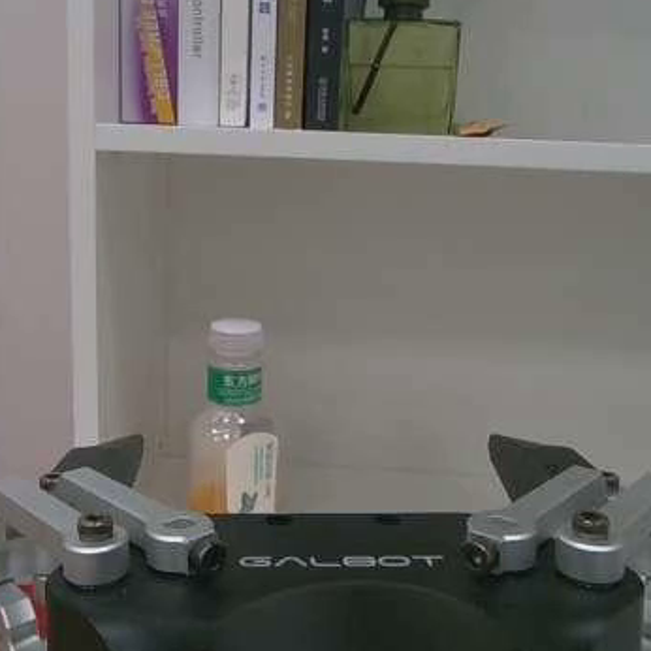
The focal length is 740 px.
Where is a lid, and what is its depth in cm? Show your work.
Position in the image: (232, 335)
Opposite edges: (209, 337), (262, 337)
Span in pixels = 262 − 209 = 53 px
Physical span ≈ 3.8 cm
Distance from the camera = focal length × physical span / span in pixels = 740 × 3.8 / 53 = 53.1 cm
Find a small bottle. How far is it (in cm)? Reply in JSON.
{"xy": [232, 443], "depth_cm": 53.7}
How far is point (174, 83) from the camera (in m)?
0.542
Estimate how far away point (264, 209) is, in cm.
73.8
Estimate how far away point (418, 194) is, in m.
0.726
